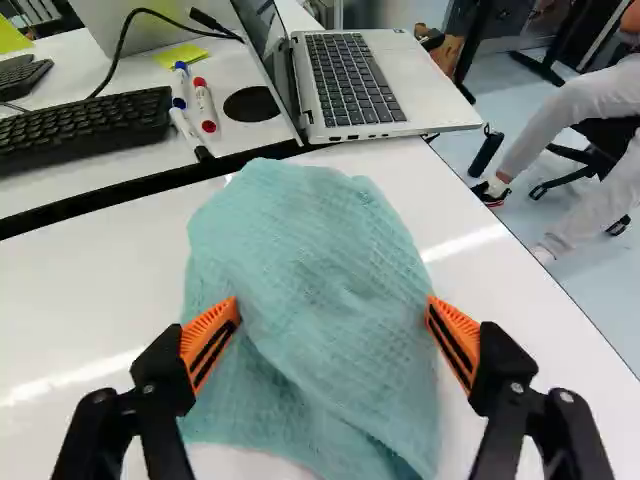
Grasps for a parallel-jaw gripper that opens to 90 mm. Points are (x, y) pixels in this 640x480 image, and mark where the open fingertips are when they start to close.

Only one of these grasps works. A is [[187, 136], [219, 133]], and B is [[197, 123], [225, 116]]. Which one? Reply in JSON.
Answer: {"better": "B", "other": "slips"}

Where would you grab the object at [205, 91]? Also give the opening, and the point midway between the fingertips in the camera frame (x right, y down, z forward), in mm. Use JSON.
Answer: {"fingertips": [[193, 110], [222, 104]], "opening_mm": 40, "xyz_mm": [-170, -200, 335]}

